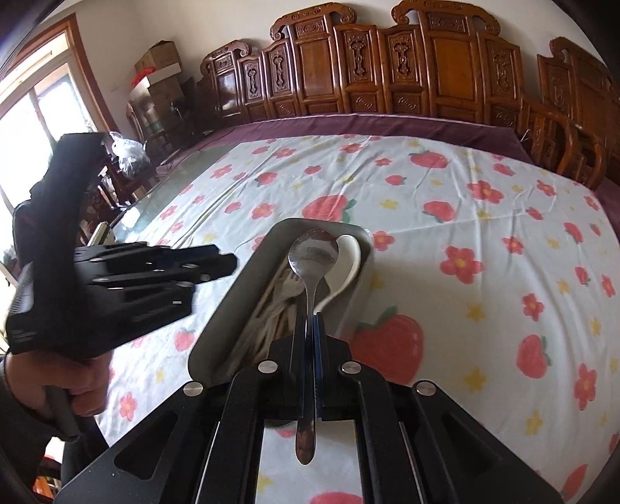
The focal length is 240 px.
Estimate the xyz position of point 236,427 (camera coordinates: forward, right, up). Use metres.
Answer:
(0.050, -0.019, -0.044)

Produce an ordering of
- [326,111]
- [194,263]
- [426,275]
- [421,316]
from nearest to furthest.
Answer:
[194,263] < [421,316] < [426,275] < [326,111]

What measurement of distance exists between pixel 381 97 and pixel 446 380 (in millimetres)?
1189

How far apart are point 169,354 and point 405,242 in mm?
338

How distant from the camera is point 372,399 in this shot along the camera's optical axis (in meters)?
0.062

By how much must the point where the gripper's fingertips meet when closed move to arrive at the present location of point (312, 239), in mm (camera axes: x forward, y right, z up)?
(11, 1, 50)

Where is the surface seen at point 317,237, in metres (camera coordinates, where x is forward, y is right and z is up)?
(0.141, 0.005, 0.014)

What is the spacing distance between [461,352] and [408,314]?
0.231 feet

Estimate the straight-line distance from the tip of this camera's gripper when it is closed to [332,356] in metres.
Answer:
0.040

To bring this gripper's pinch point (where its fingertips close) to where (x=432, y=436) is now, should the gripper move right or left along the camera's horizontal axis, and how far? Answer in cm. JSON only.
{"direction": "right", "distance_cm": 3.2}

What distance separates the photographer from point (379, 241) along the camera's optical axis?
297 mm

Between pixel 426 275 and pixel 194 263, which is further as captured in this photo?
pixel 426 275

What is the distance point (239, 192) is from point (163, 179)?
0.490 m

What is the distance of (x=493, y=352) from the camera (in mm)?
169

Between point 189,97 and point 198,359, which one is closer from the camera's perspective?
point 198,359

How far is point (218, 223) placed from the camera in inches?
16.39

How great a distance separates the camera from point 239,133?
4.038 feet

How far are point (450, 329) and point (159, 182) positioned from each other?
93.3cm

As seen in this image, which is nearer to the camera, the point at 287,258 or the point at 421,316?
the point at 421,316

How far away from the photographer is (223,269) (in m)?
0.171

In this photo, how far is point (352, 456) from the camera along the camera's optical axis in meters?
0.150

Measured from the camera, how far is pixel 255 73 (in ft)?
3.691

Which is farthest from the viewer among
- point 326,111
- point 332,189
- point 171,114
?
point 171,114

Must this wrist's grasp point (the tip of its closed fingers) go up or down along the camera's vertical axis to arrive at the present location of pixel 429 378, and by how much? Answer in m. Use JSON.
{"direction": "down", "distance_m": 0.069}

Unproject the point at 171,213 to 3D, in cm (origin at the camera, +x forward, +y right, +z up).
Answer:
(51.3, -33.8, 12.0)

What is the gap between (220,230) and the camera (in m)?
0.397

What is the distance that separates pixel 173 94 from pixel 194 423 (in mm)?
2111
